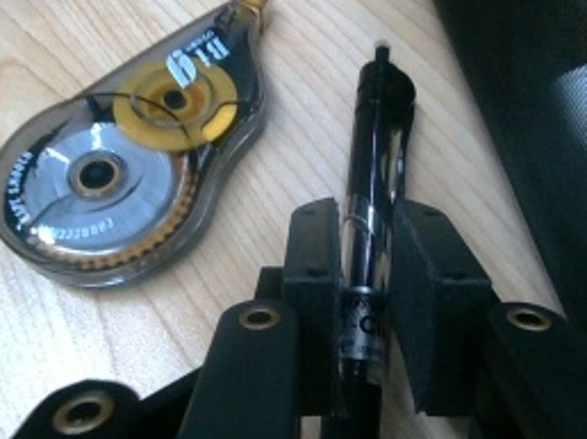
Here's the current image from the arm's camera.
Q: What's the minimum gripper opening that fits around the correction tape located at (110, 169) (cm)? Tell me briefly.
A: Width-wise, the correction tape located at (110, 169) comes in at 4.7cm.
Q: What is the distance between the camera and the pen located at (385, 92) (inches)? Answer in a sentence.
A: The pen located at (385, 92) has a depth from the camera of 4.6in.
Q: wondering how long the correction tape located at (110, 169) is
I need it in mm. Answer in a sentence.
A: The maximum extent of the correction tape located at (110, 169) is roughly 70mm.
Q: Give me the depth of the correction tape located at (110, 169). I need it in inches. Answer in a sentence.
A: From the lens, the correction tape located at (110, 169) is about 4.5in away.
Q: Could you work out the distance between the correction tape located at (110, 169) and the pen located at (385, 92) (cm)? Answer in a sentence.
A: Measured point to point, the correction tape located at (110, 169) and the pen located at (385, 92) are 6.7cm apart.
